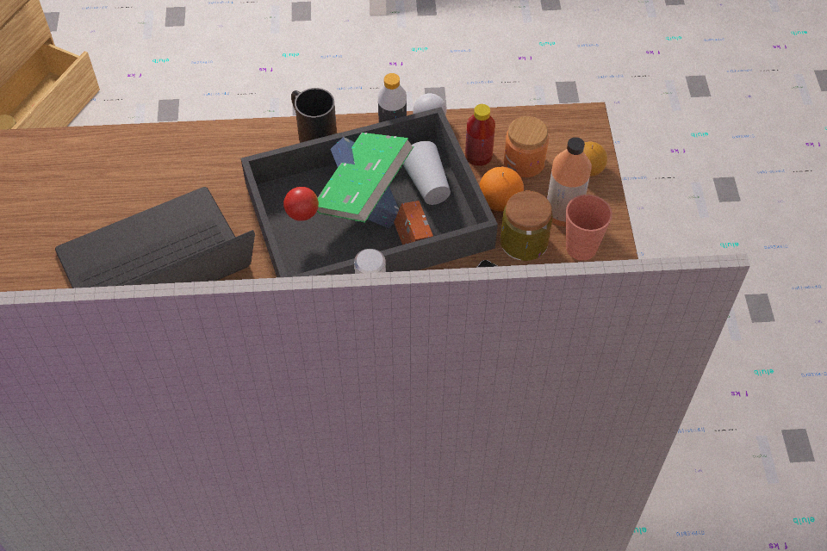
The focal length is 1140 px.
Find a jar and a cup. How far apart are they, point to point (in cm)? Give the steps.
Jar: pixel (526, 146), depth ≈ 212.9 cm
Cup: pixel (427, 172), depth ≈ 212.4 cm
Gap across the image ≈ 19.2 cm
Depth gap = 212.9 - 212.4 = 0.5 cm
Straight-line distance = √(gap across the image² + depth gap²) = √(19.2² + 0.5²) = 19.2 cm
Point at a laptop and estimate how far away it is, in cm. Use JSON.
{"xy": [159, 246], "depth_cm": 209.6}
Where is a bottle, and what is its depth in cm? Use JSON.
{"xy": [480, 136], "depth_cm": 215.0}
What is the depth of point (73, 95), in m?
3.209
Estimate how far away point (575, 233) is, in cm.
202.4
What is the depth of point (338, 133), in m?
2.168
